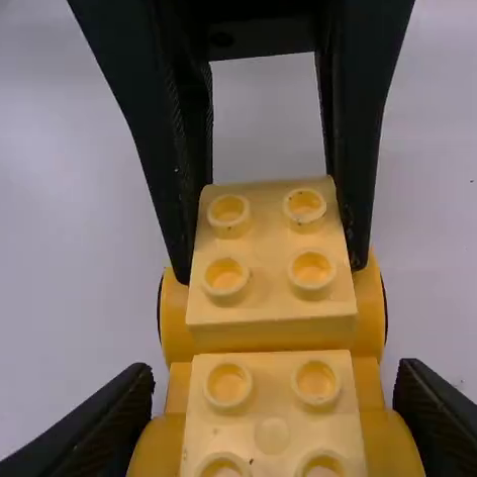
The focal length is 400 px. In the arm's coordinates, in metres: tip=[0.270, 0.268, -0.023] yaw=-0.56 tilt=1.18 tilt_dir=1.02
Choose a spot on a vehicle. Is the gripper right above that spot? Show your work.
Vehicle: pixel (272, 404)
Going straight down, the gripper lands at: (278, 384)
Gap right in the picture ≈ 0.000 m
Gap up in the picture ≈ -0.013 m
Picture right, in the arm's axes = (cos(yaw), sin(yaw)) = (cos(-0.56), sin(-0.56)) = (0.847, -0.531)
Picture up, in the arm's axes = (-sin(yaw), cos(yaw)) = (0.531, 0.847)
Move = gap right * picture right + gap up * picture up = 0.000 * (0.847, -0.531) + (-0.013) * (0.531, 0.847) = (-0.007, -0.011) m
Goal = tip + move = (0.270, 0.268) + (-0.007, -0.011) = (0.263, 0.257) m
Distance to move = sqrt((-0.007)^2 + (-0.011)^2) = 0.013 m
Lined up (within 0.02 m)? 0.013 < 0.02, so yes
